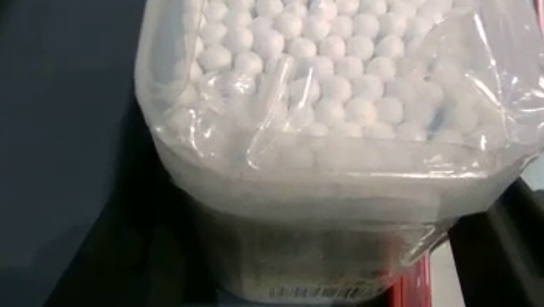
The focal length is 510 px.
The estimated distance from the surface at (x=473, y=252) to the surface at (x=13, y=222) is 12 cm.
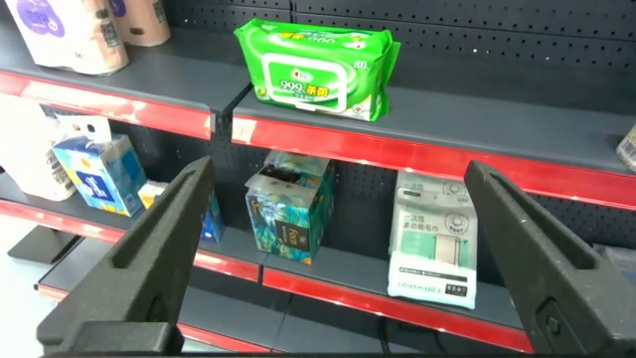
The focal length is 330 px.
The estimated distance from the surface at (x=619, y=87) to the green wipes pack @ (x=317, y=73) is 49 cm.
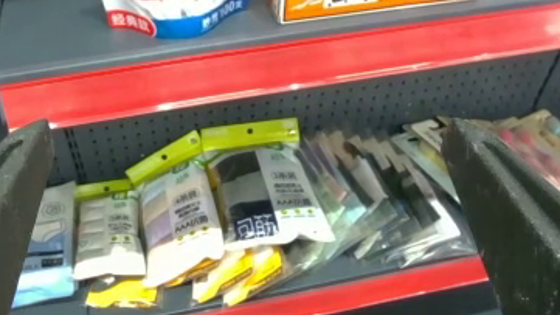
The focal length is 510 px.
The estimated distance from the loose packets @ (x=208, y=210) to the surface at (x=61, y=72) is 37 cm.
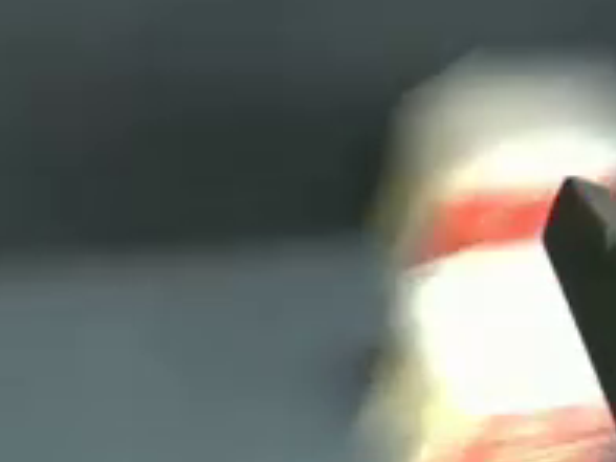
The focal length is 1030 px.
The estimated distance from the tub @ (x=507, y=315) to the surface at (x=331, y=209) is 14 cm.
